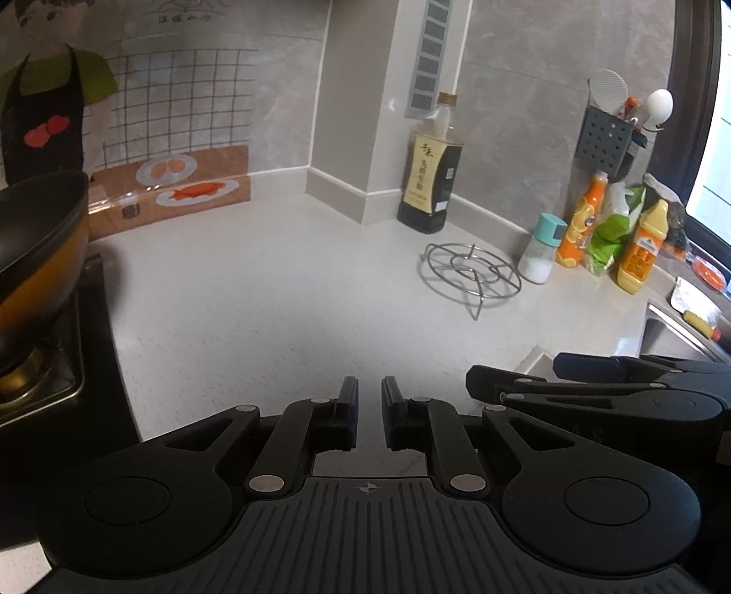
What is the depth value of the spot at pixel column 408, row 522? Tell me briefly.
2.0 inches from the camera.
From the camera, how far is the spot at pixel column 590, row 196? Tell me briefly.
Estimated at 22.6 inches.
The spot at pixel column 379, row 437 vs the spot at pixel column 156, row 95: is the first one nearer the camera?
yes
Give the depth of the spot at pixel column 308, row 419 relative to the camera. Tell me briefly.
Roughly 3.6 inches.
I'd like the distance from the camera to the spot at pixel column 394, row 290. Answer in a sentence.
I'd say 18.6 inches.
